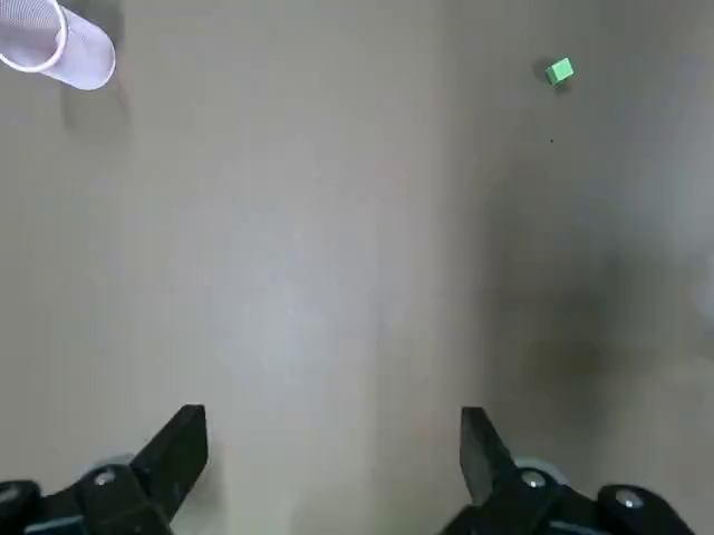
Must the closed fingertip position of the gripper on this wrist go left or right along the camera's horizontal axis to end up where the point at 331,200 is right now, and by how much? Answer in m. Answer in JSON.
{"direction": "left", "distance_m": 0.028}

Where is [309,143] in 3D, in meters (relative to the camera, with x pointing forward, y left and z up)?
(0.565, 0.064, 0.171)

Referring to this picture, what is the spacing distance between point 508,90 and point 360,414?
1.567ft

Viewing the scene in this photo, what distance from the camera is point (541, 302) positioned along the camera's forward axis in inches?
22.96

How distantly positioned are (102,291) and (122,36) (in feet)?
1.129

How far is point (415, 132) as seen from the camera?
0.556 metres

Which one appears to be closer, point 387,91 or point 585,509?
point 585,509

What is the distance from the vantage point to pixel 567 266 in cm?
57.4

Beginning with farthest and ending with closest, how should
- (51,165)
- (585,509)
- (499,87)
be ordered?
(51,165) > (499,87) > (585,509)

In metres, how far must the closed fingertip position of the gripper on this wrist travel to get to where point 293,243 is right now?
0.449

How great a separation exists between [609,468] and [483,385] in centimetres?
22.4

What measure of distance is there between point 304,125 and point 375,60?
12.1cm

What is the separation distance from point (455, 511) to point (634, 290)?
1.329ft

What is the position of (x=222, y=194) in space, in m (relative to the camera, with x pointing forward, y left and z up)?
(0.582, 0.184, 0.107)

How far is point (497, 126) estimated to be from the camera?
0.549 metres

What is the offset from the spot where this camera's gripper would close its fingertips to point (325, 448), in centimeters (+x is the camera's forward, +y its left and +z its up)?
(48.0, 4.1, -20.7)

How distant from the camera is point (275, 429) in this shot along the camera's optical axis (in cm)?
63.5

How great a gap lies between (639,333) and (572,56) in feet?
1.228

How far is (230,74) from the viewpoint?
0.556m

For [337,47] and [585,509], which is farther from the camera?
[337,47]

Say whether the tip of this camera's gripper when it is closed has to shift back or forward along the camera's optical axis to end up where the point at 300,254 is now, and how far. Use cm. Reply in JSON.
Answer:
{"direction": "forward", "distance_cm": 43.4}

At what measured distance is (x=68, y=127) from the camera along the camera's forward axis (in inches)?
22.78

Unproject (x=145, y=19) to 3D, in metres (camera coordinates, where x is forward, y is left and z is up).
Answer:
(0.551, 0.274, 0.327)

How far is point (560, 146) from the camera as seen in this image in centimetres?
54.9

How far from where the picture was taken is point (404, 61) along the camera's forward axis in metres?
0.542

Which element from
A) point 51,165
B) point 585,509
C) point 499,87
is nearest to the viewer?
point 585,509
